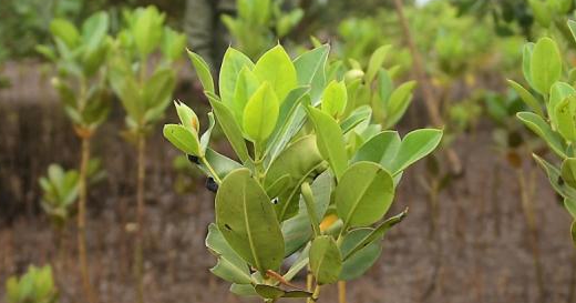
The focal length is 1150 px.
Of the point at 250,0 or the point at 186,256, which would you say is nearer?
the point at 250,0

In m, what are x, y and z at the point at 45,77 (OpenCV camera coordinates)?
(-1.62, -0.50, 7.62)

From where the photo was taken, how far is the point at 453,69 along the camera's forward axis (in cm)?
540

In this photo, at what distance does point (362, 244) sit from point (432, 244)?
3825mm

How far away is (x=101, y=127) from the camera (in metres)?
7.06

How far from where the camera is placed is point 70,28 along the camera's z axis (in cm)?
329

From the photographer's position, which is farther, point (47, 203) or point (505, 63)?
point (505, 63)

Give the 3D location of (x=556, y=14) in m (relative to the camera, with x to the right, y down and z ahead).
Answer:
(0.62, -0.32, 2.66)

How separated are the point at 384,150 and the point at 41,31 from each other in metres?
4.71

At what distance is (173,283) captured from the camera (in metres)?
4.84

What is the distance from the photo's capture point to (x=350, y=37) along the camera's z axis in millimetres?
4942

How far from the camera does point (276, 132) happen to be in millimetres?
1454

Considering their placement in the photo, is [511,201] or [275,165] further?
[511,201]

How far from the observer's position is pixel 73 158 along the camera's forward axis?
21.5ft

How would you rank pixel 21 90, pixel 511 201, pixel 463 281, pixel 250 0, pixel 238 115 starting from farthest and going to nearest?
pixel 21 90 > pixel 511 201 > pixel 463 281 > pixel 250 0 > pixel 238 115

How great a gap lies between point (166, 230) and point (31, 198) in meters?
0.79

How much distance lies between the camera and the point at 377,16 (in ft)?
34.1

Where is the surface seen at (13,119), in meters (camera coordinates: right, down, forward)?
(-1.73, -0.20, 7.20)

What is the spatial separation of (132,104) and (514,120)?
6.56 ft

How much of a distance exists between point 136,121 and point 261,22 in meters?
0.65

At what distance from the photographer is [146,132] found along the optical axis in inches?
123

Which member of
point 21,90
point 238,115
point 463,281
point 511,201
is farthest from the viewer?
point 21,90

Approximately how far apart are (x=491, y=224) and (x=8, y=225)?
244 centimetres
